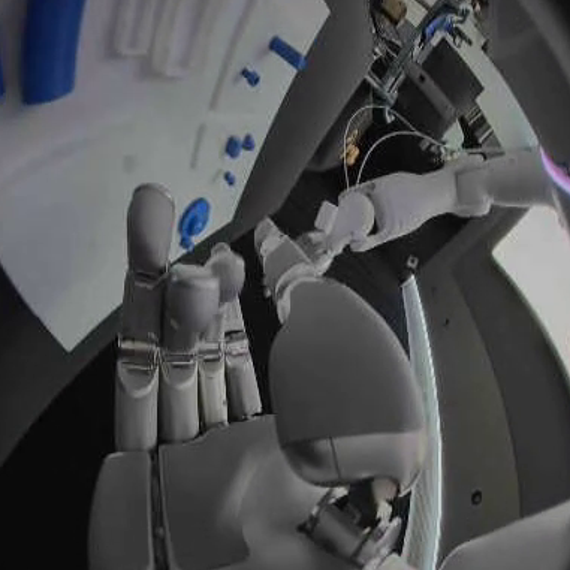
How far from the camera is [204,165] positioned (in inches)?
9.69

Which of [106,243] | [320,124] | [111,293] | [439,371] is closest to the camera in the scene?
[106,243]

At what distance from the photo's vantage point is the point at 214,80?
16.0cm

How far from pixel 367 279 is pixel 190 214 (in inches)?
85.05

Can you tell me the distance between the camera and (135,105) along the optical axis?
0.11m

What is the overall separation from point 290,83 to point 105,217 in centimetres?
31.1

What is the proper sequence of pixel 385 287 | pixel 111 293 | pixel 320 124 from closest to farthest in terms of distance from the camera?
pixel 111 293 < pixel 320 124 < pixel 385 287

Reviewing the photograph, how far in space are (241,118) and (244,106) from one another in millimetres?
17

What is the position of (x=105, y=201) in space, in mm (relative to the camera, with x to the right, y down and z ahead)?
(-166, -68, 137)

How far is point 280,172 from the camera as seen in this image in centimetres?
57.0

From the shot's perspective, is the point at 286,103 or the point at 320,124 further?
the point at 320,124

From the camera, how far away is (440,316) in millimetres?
1908

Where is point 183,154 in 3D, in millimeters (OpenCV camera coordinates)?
(-114, -124, 198)

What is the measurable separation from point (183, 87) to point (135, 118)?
5.0 cm

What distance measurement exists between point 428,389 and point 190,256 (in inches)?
82.88

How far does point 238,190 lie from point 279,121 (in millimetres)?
142

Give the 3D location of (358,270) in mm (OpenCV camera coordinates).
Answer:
(788, -133, 2111)

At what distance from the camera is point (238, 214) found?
519mm

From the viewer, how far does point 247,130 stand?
0.910 feet

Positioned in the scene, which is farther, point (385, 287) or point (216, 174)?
point (385, 287)

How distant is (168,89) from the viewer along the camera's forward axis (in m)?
0.12

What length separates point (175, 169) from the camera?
0.20 metres

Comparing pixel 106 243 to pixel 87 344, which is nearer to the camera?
pixel 106 243
